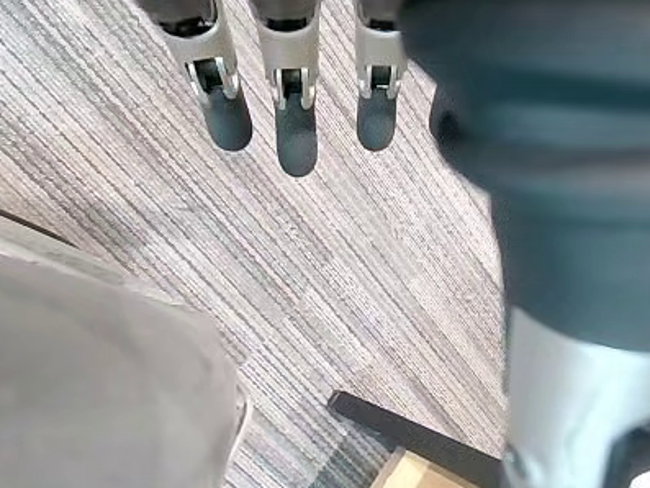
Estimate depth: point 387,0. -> 0.105 meters.
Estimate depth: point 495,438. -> 0.612 meters.
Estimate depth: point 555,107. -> 0.048 meters.
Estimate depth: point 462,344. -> 0.586 meters.
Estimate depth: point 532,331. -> 0.063 meters.
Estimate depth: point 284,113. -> 0.155 meters.
